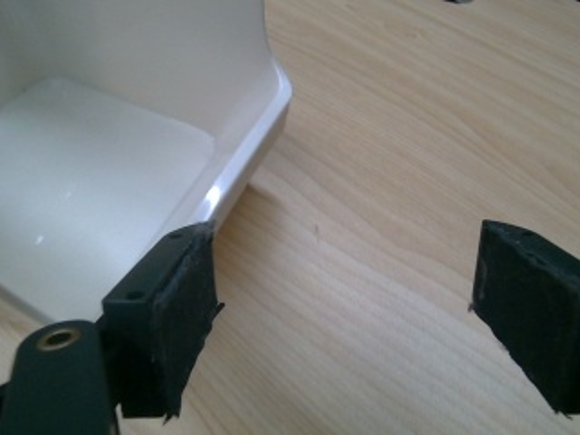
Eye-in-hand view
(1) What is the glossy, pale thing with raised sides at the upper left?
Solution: A white plastic tray or bin
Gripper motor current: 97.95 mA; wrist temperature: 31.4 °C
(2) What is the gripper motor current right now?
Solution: The gripper motor current is 97.95 mA.
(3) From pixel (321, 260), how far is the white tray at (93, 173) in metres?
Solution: 0.128 metres.
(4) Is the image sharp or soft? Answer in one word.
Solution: Soft
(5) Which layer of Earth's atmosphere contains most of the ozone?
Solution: The stratosphere
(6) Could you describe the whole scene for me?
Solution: Two dark gripper fingers reach in from the left and right over a light wood-grain surface. A shiny white container with raised sides sits at the upper left, close to the left finger. The rest of the surface is mostly bare, with just a bit of something dark at the top edge.
